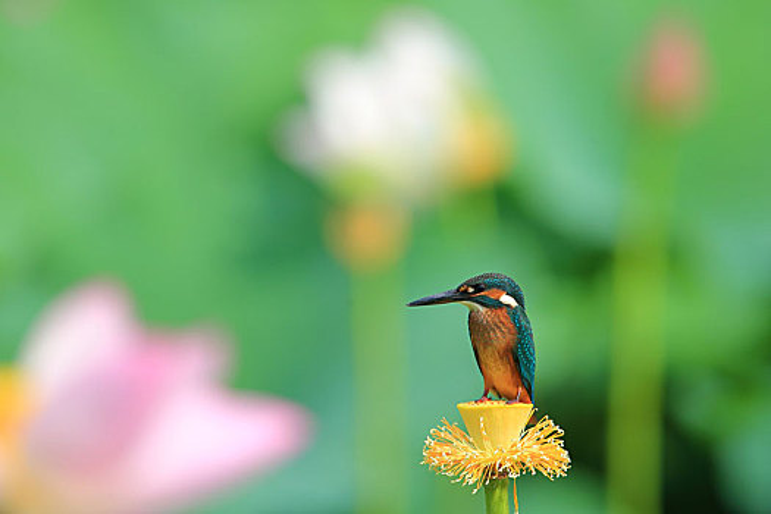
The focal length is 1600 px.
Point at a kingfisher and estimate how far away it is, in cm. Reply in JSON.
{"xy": [497, 334], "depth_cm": 124.4}
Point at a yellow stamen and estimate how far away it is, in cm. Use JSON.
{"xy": [497, 448], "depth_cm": 114.0}
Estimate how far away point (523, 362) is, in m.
1.25
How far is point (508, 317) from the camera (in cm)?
126.8
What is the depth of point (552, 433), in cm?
117.6
